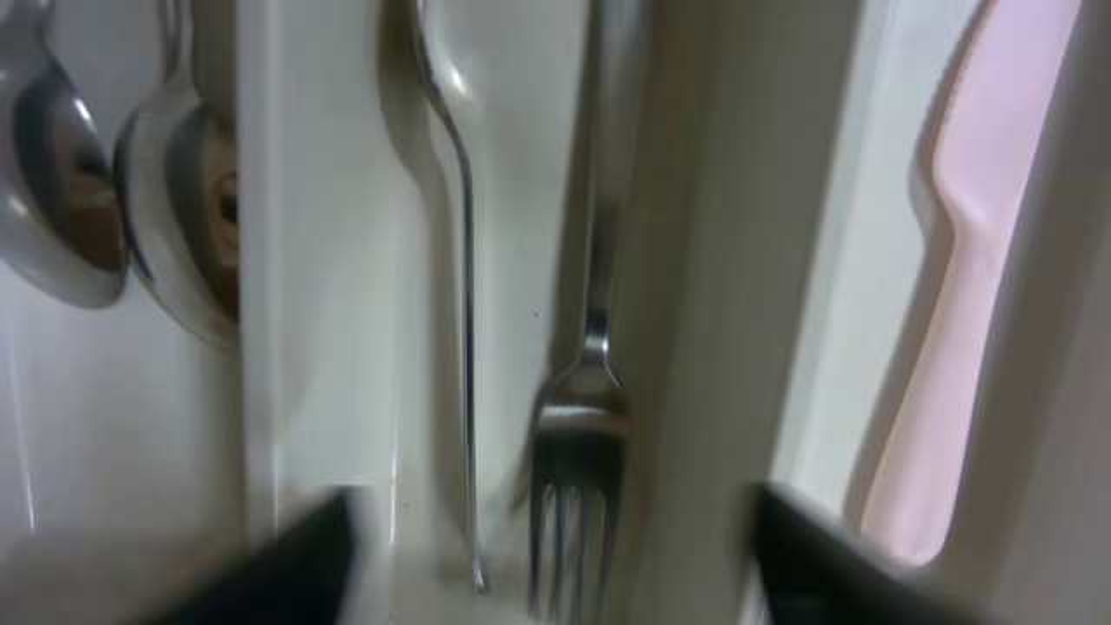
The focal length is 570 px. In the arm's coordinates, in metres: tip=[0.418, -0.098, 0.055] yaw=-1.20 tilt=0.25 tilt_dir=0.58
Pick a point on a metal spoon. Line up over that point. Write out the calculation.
Metal spoon: pixel (63, 243)
Spot straight below the gripper: (567, 386)
Error right in the image ≈ -0.134 m
Error up in the image ≈ 0.039 m
Image right, in the arm's axes = (cos(yaw), sin(yaw)) = (cos(-1.20), sin(-1.20)) = (0.362, -0.932)
Image up, in the arm's axes = (-sin(yaw), cos(yaw)) = (0.932, 0.362)
Move = error right × image right + error up × image up = -0.134 × (0.362, -0.932) + 0.039 × (0.932, 0.362) = (-0.012, 0.139) m
Target = tip + move = (0.418, -0.098) + (-0.012, 0.139) = (0.406, 0.041) m
Length of the move = √((-0.012)² + 0.139²) = 0.140 m
Lined up to begin with (within 0.02 m)? 0.140 ≥ 0.02, so no
